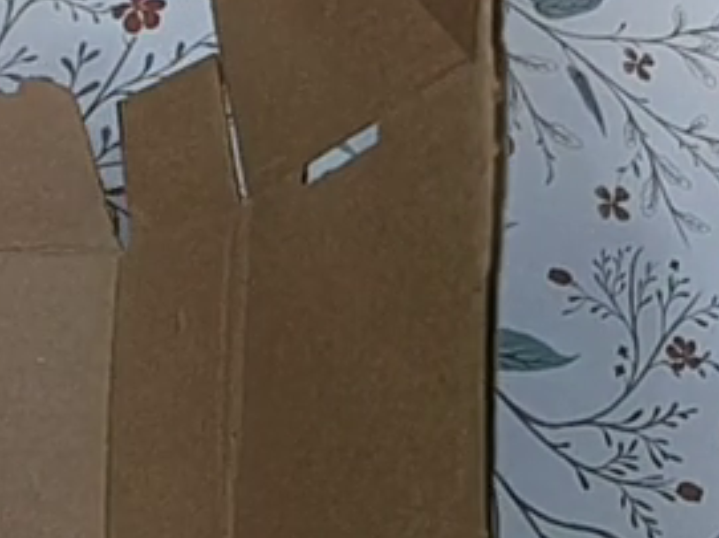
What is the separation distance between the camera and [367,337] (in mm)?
156

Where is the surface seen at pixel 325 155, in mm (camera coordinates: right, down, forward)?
(-7, -22, 178)

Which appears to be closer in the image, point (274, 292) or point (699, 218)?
point (274, 292)

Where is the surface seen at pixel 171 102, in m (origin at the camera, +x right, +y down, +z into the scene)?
(-0.051, -0.045, 0.239)

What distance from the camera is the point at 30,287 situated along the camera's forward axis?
0.248 meters

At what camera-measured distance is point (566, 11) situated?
332mm

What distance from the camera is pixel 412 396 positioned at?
0.142 meters

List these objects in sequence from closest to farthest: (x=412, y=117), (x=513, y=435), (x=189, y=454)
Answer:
(x=412, y=117) → (x=189, y=454) → (x=513, y=435)

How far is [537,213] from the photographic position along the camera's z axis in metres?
0.300

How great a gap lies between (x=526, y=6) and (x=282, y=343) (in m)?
0.202

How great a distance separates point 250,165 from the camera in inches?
8.12

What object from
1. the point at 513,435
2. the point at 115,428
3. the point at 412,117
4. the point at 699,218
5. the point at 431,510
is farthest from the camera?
the point at 699,218

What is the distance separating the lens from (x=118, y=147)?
273 mm

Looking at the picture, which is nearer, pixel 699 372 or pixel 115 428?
pixel 115 428

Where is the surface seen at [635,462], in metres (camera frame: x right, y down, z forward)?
(0.088, 0.062, 0.275)

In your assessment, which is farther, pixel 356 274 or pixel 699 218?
pixel 699 218

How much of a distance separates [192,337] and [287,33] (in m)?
0.082

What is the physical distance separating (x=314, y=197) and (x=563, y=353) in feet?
0.438

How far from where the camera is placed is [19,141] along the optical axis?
25.7 cm

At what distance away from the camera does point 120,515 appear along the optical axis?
0.753 feet

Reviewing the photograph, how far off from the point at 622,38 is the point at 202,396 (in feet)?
0.712

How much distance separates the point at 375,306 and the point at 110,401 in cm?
11.6

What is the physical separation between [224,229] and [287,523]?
0.079 m
